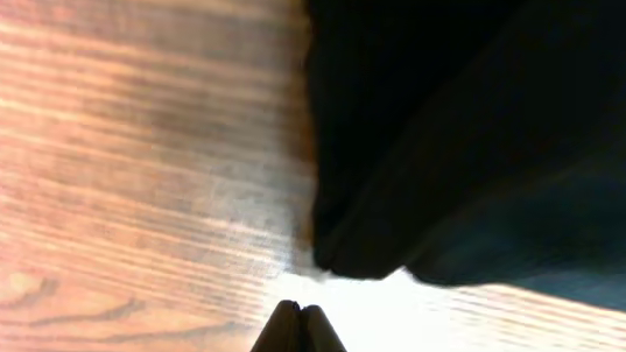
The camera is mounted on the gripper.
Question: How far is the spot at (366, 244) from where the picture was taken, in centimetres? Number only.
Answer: 9.5

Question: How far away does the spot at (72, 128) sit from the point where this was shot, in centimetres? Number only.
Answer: 9.2

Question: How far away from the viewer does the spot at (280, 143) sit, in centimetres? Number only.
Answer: 8.5

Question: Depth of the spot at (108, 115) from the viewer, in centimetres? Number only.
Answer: 8.9

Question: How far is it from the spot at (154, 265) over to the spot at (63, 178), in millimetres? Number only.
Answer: 35

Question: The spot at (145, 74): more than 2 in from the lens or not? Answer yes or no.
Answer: Yes

